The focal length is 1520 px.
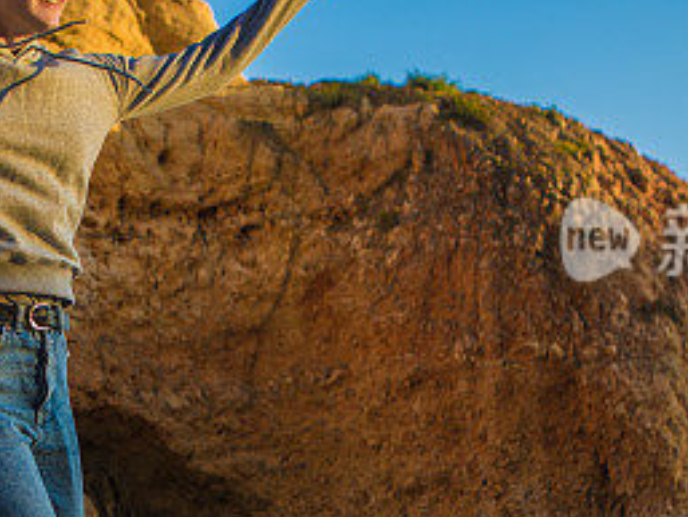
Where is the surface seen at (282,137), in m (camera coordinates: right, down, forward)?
(-0.53, -1.03, 13.15)

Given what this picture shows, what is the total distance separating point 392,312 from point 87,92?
9.07 metres

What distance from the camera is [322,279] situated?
12.6 metres

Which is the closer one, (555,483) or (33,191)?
(33,191)

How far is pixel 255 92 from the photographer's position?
1348 cm

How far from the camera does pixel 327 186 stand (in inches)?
509

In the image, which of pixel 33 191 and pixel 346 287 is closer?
pixel 33 191

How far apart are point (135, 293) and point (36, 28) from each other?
9.19m

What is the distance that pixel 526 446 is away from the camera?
12114 millimetres

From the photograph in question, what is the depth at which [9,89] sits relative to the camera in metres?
3.28

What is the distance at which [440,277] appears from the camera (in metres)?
12.4

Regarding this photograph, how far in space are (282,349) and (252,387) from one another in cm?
39

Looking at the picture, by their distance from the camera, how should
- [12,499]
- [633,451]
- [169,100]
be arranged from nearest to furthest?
[12,499]
[169,100]
[633,451]

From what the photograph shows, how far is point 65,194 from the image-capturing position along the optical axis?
3.37m

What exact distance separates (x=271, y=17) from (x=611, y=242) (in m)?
9.34

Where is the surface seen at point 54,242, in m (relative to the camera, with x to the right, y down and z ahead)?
(-0.63, -0.03, 3.30)

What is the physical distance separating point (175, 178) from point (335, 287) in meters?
1.66

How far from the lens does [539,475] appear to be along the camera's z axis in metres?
12.1

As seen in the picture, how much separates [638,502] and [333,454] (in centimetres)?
234

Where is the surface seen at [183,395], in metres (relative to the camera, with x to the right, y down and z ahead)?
(-1.32, 1.13, 12.53)

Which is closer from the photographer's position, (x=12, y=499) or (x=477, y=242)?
(x=12, y=499)

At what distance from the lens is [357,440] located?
1240 cm

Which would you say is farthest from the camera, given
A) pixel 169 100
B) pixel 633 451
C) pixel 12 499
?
pixel 633 451
